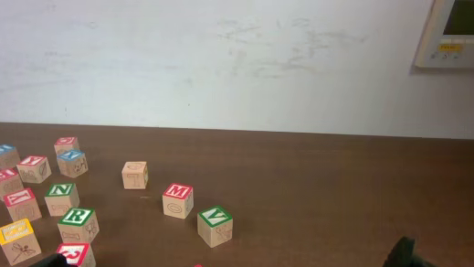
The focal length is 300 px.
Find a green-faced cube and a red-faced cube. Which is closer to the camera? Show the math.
Green-faced cube: at (214, 218), depth ≈ 33.3 cm
Red-faced cube: at (33, 167), depth ≈ 42.7 cm
Comparison: 33.3 < 42.7
Closer: green-faced cube
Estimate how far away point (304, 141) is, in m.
0.589
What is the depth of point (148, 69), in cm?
57.5
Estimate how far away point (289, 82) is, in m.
0.578
